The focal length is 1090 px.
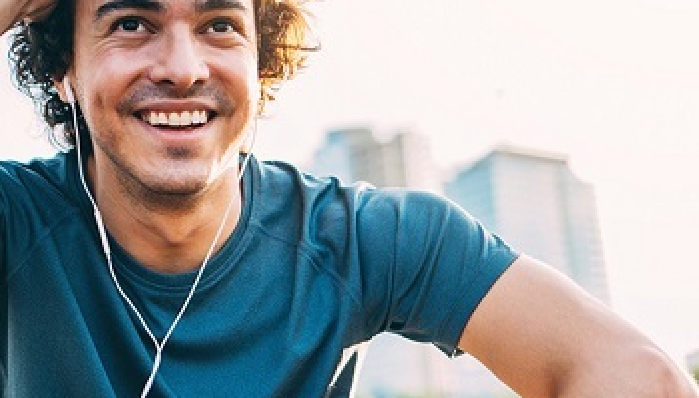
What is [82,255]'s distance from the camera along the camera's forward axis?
1.79 metres

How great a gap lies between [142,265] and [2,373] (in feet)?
0.96

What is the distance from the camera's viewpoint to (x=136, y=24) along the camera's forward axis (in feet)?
6.24

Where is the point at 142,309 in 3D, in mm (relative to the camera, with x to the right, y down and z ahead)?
(-343, 183, 1780)

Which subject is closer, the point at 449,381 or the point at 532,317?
the point at 532,317

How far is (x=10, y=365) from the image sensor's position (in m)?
1.70

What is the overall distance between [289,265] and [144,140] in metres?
0.33

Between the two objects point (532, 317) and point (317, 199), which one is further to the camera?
point (317, 199)

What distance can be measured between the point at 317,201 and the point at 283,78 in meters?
0.77

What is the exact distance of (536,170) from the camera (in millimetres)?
61186

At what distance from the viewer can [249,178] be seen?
2.00 m

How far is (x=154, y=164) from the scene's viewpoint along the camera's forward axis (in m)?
1.81

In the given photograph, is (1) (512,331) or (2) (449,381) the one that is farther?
(2) (449,381)

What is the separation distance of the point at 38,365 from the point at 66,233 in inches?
9.4

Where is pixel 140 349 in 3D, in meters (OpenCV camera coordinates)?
(-0.33, 0.24, 1.72)

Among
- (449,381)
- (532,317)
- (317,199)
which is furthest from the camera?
(449,381)

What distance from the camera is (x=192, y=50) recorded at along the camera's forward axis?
1.86 metres

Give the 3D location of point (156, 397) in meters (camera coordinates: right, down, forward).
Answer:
(-0.30, 0.31, 1.69)

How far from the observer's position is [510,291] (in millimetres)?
1716

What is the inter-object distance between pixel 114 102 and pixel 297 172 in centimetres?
38

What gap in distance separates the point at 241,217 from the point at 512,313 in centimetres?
51

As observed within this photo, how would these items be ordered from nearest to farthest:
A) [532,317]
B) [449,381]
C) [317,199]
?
[532,317]
[317,199]
[449,381]

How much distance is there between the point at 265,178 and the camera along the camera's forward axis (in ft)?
6.65
